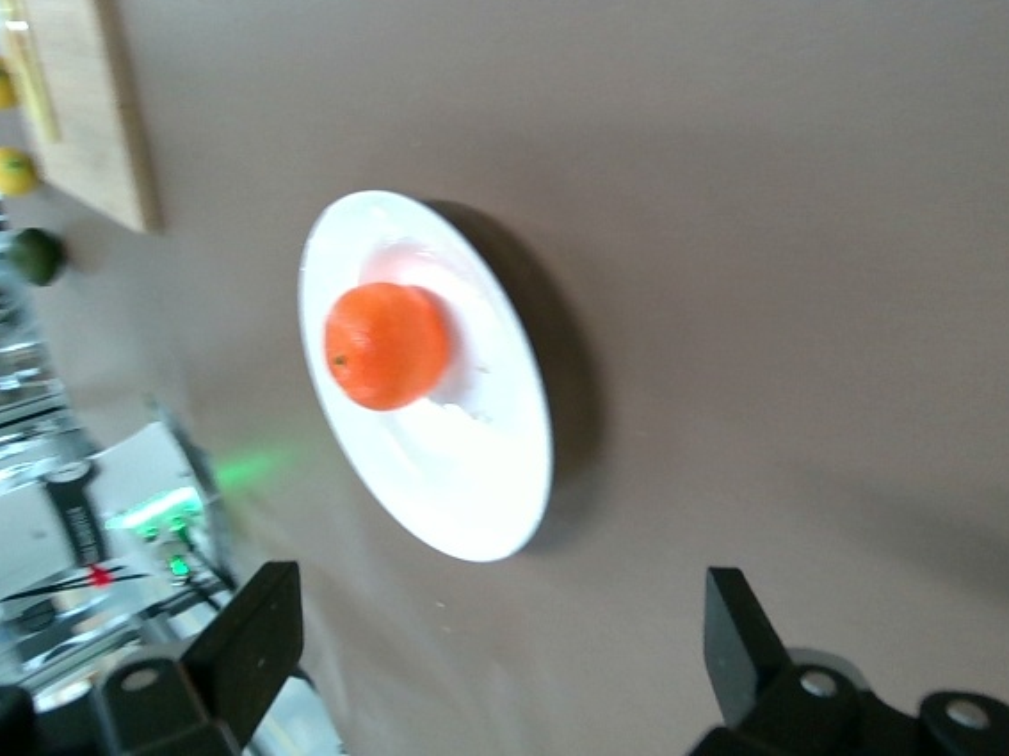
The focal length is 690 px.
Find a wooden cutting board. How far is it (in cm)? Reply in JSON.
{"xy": [61, 31], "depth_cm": 67.9}
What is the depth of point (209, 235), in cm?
61.6
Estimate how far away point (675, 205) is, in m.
0.28
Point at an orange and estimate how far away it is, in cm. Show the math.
Position in the image: (385, 329)
Opposite edges: (387, 283), (387, 410)
Size in the image = 410 - 283 = 127 px
True size ~ 6.9 cm
Distance from the camera = focal length * true size / size in the image = 690 * 6.9 / 127 = 37.5 cm
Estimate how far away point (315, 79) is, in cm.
42.7
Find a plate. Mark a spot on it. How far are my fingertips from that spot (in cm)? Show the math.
Where the fingertips would meet: at (508, 582), depth ~ 16.4 cm
Plate: at (456, 463), depth ~ 42.7 cm
Ahead = object depth - fingertip depth = 42.7 - 16.4 = 26.3 cm
Right of the fingertips ~ -5.0 cm
Down from the fingertips ~ 2.2 cm
Straight-line distance = sqrt(ahead**2 + right**2 + down**2) = sqrt(26.3**2 + (-5.0)**2 + 2.2**2) = 26.9 cm
